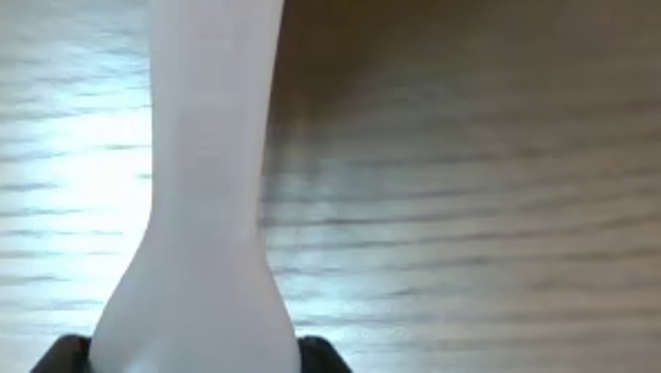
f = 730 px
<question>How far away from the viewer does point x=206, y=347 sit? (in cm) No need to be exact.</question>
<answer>About 10 centimeters.</answer>
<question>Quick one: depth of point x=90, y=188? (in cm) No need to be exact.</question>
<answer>About 13 centimeters.</answer>
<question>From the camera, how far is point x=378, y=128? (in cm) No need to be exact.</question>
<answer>About 12 centimeters.</answer>
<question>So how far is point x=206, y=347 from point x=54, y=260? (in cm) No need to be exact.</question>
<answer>About 6 centimeters.</answer>
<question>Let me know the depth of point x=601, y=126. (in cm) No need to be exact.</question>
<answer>About 12 centimeters.</answer>
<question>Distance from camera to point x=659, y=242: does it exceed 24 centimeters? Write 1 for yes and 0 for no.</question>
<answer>0</answer>
